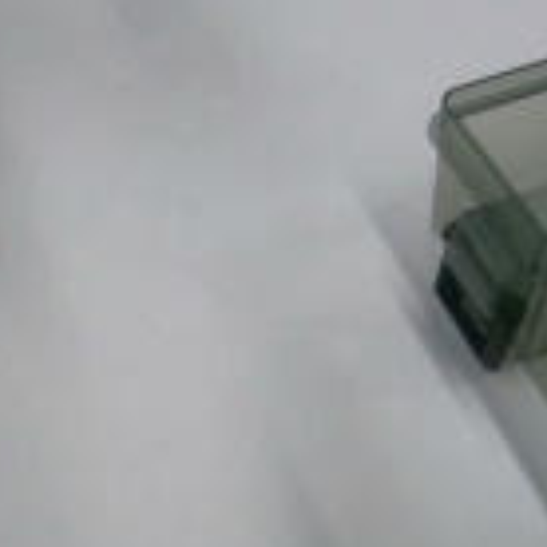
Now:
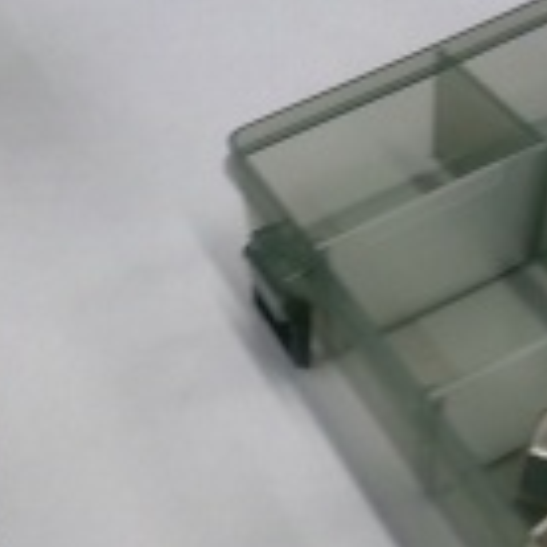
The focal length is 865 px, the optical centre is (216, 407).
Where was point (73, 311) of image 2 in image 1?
[217, 271]
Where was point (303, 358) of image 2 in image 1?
[495, 360]
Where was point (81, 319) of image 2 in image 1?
[226, 281]
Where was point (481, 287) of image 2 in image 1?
out of view
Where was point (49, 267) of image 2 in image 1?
[189, 217]
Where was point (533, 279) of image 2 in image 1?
out of view
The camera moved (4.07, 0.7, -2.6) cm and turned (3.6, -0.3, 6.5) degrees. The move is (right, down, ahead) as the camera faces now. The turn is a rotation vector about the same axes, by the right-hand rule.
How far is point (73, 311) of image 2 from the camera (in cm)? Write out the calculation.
In image 1: (217, 271)
Lens distortion: small
With the camera's turn undone = (217, 271) rotated by (-3.6, 0.3, -6.5) degrees = (209, 327)
Disparity in x = 209 - 73 = 136 px
Pixels from centre = 209 - 216 = -7 px
Depth = (focal length * move right - pixels from centre * move ahead) / disparity = (865 * 4.07 - (-7) * (-2.6)) / 136 = (3520.55 - 18.2) / 136 = 3502.35 / 136 = 25.8 cm
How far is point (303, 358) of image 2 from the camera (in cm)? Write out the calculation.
In image 1: (495, 360)
Lens distortion: small
With the camera's turn undone = (495, 360) rotated by (-3.6, 0.3, -6.5) degrees = (495, 383)
Disparity in x = 495 - 303 = 192 px
Pixels from centre = 495 - 216 = 279 px
Depth = (focal length * move right - pixels from centre * move ahead) / disparity = (865 * 4.07 - 279 * (-2.6)) / 192 = (3520.55 - (-725.4)) / 192 = 4245.95 / 192 = 22.1 cm
